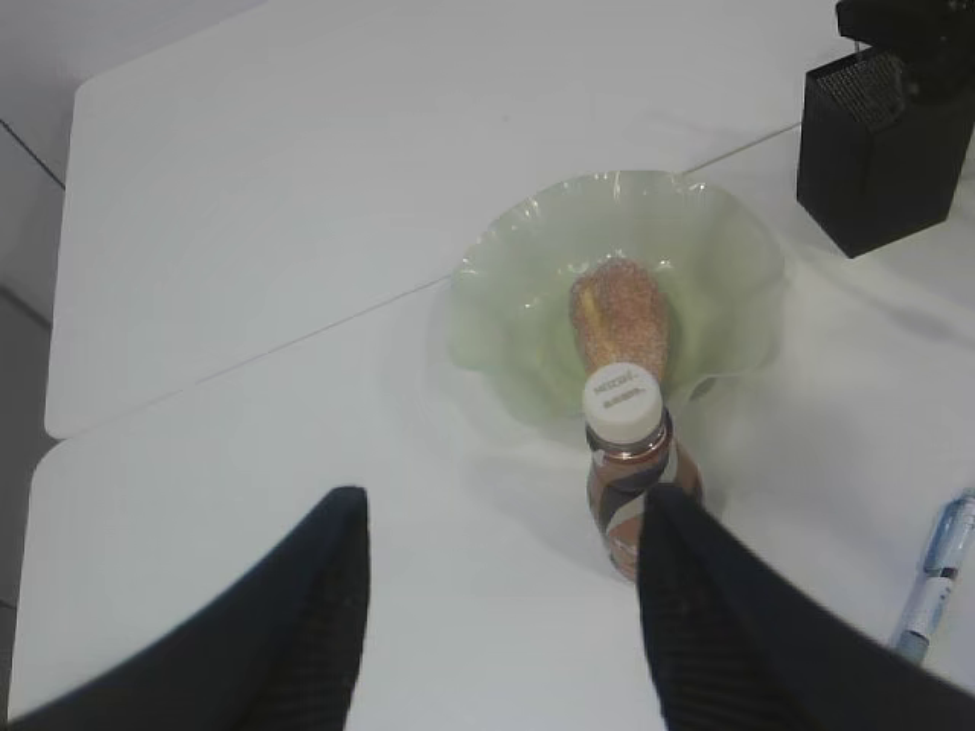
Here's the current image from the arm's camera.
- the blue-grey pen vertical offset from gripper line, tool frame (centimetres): 17.6 down
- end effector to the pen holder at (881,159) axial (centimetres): 35.5
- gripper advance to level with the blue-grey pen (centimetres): 20.2
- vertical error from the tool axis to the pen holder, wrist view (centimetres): 1.3 up
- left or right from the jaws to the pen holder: right
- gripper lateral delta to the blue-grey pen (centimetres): 21.7 right
